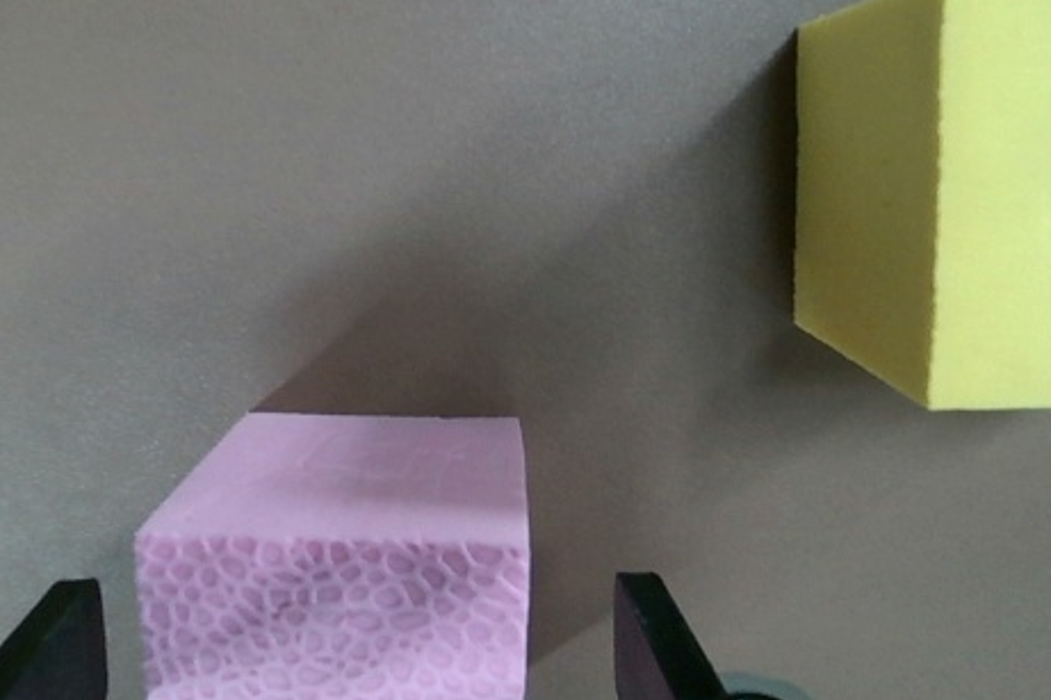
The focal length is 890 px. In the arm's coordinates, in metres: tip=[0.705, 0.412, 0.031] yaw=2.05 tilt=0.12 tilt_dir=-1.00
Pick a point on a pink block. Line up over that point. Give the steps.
Pink block: at (333, 571)
Where the gripper would land: (360, 593)
Error right in the picture: about 0.003 m
Error up in the picture: about 0.021 m
Picture right, in the arm's axes = (cos(yaw), sin(yaw)) = (cos(2.05), sin(2.05)) = (-0.461, 0.887)
Picture up, in the arm's axes = (-sin(yaw), cos(yaw)) = (-0.887, -0.461)
Move = error right * picture right + error up * picture up = 0.003 * (-0.461, 0.887) + 0.021 * (-0.887, -0.461) = (-0.020, -0.007) m
New position = tip + move = (0.705, 0.412) + (-0.020, -0.007) = (0.685, 0.405) m
Length of the move = sqrt((-0.020)^2 + (-0.007)^2) = 0.021 m
Lined up before moving (within 0.02 m)? 0.021 >= 0.02, so no
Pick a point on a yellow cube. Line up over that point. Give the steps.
Yellow cube: at (967, 99)
Where the gripper would land: (360, 593)
Error right in the picture: about 0.089 m
Error up in the picture: about 0.087 m
Picture right, in the arm's axes = (cos(yaw), sin(yaw)) = (cos(2.05), sin(2.05)) = (-0.461, 0.887)
Picture up, in the arm's axes = (-sin(yaw), cos(yaw)) = (-0.887, -0.461)
Move = error right * picture right + error up * picture up = 0.089 * (-0.461, 0.887) + 0.087 * (-0.887, -0.461) = (-0.118, 0.039) m
New position = tip + move = (0.705, 0.412) + (-0.118, 0.039) = (0.587, 0.451) m
Length of the move = sqrt((-0.118)^2 + 0.039^2) = 0.124 m
Lined up before moving (within 0.02 m)? 0.124 >= 0.02, so no
